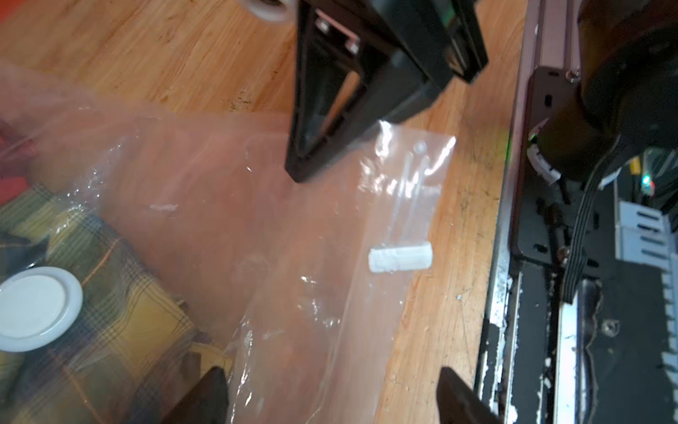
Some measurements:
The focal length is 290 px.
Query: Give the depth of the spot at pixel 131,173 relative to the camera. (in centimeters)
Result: 28.5 centimetres
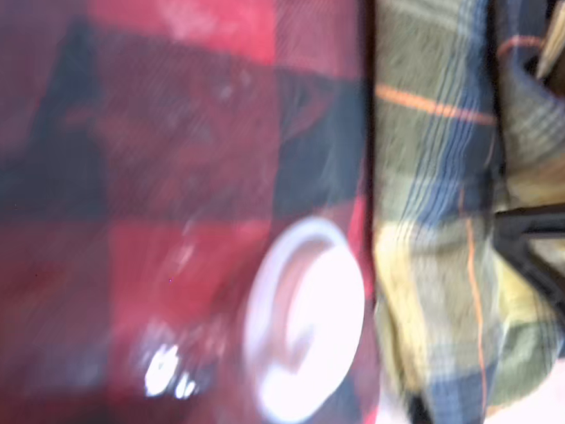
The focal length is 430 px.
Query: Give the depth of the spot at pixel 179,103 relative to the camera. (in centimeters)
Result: 10.7 centimetres
